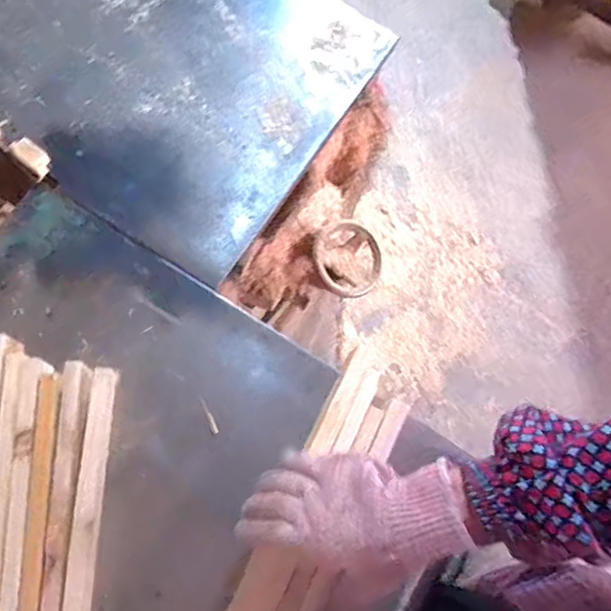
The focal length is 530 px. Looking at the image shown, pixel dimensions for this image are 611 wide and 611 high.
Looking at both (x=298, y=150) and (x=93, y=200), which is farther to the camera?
(x=298, y=150)

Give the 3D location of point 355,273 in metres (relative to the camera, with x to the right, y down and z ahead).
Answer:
(0.058, -0.037, 0.705)

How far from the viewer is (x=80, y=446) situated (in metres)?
0.456

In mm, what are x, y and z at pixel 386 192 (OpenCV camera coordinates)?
(202, -297, 1507)

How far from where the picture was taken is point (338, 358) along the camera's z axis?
1.236 metres

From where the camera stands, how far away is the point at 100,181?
58.9 centimetres

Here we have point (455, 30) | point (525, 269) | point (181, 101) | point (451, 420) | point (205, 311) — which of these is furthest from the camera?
point (455, 30)

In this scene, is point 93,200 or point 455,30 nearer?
point 93,200

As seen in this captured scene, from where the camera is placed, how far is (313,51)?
2.216 feet

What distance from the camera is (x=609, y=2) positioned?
1.585m

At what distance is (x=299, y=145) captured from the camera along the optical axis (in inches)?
25.37

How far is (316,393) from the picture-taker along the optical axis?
1.827ft

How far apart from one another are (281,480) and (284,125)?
41.1 centimetres

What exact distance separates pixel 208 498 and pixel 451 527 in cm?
24.9

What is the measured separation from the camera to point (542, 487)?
1.166 feet

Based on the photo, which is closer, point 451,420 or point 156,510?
point 156,510

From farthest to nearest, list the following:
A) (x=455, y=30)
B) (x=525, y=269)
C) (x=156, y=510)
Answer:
(x=455, y=30), (x=525, y=269), (x=156, y=510)

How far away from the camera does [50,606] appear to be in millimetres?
406

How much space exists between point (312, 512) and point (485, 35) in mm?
1697

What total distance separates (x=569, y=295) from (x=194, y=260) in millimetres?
1224

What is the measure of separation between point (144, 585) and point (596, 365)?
4.425 feet

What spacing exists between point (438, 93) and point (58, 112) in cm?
123.4

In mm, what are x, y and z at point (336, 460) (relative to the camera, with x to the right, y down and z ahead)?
(22, 128, 434)
